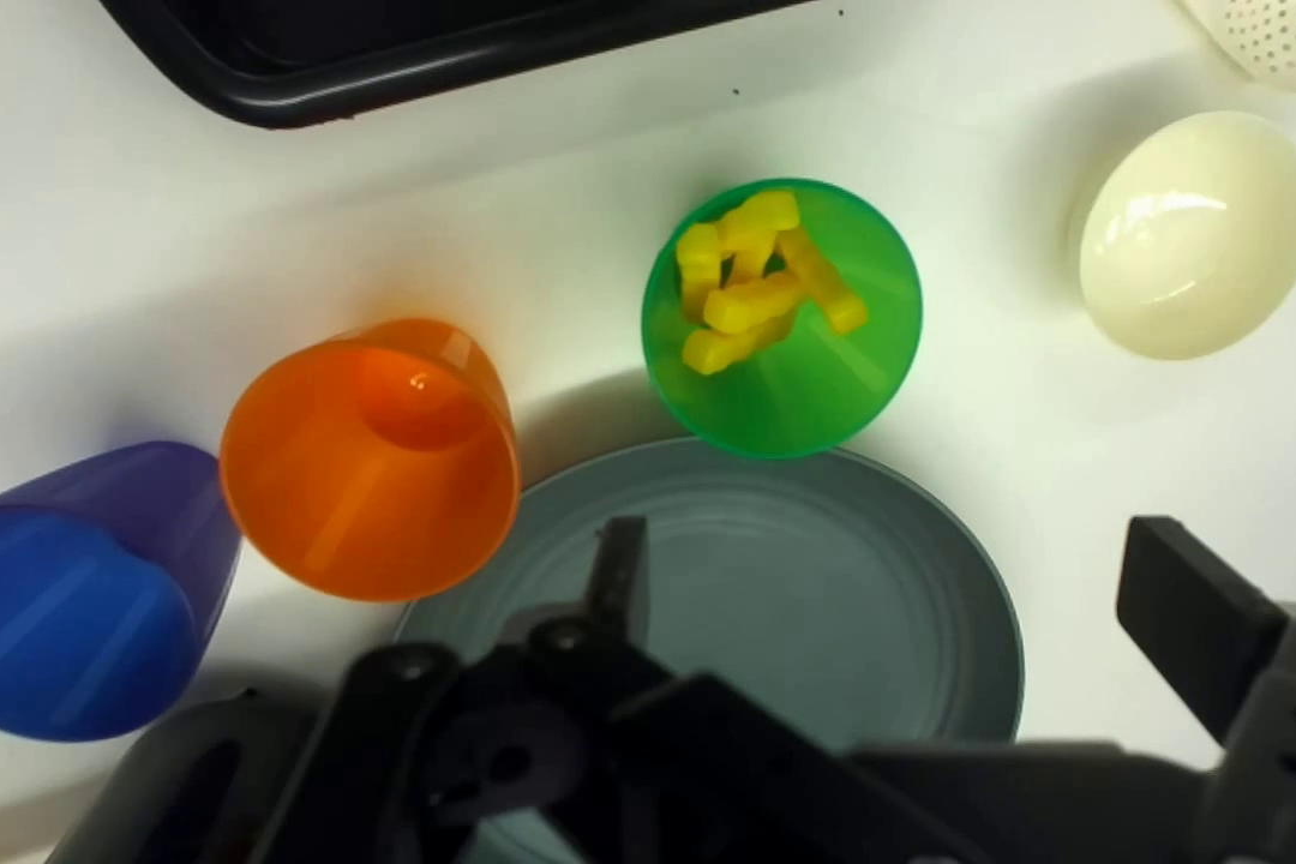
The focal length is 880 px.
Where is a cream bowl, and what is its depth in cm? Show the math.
Location: (1194, 241)
Edges: (1121, 161), (1273, 312)
Size in the image = √((1273 - 1121)² + (312 - 161)²) = 214 px
True size ≈ 7.6 cm
Depth = focal length × true size / size in the image = 880 × 7.6 / 214 = 31.3 cm
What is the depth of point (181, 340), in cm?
29.5
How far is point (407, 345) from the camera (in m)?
0.242
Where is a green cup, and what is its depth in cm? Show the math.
Location: (852, 384)
Edges: (781, 179), (781, 459)
Size in the image = 459 - 179 = 280 px
True size ≈ 7.9 cm
Depth = focal length × true size / size in the image = 880 × 7.9 / 280 = 24.8 cm
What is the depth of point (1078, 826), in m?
0.085
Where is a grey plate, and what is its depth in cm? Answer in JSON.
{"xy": [828, 600], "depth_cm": 37.1}
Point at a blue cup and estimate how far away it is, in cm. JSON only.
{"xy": [61, 612], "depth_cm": 29.3}
